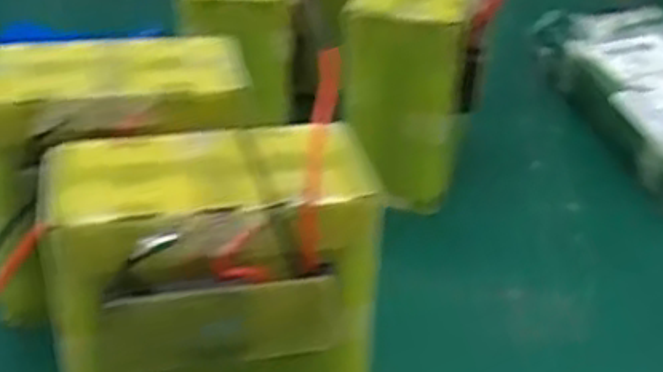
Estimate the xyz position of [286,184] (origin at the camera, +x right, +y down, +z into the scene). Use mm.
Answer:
(-19, -1, 437)

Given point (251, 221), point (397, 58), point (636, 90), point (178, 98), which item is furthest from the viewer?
point (636, 90)

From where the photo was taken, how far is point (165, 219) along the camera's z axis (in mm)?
432

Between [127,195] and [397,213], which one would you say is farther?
[397,213]

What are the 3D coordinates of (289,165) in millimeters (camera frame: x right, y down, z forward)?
(-18, -9, 442)

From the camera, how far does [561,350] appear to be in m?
0.558

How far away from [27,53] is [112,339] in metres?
0.185

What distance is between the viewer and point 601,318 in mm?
586

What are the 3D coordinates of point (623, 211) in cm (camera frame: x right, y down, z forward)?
(20.1, 1.8, 68.5)

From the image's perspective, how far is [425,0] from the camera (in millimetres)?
654

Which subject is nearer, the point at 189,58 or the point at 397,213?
the point at 189,58

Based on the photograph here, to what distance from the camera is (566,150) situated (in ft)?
2.480

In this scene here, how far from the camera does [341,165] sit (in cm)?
46.0

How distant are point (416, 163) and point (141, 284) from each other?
10.97 inches

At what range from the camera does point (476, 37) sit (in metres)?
0.658

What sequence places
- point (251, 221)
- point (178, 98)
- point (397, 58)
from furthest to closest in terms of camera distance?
1. point (397, 58)
2. point (178, 98)
3. point (251, 221)

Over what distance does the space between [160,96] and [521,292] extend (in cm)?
24.4

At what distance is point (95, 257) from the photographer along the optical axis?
43.0 centimetres

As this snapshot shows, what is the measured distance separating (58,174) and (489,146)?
0.416 meters

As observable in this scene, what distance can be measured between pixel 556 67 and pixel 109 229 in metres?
0.540

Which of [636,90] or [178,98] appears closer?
[178,98]

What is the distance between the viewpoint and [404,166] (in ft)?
2.208

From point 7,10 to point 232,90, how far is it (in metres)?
0.766
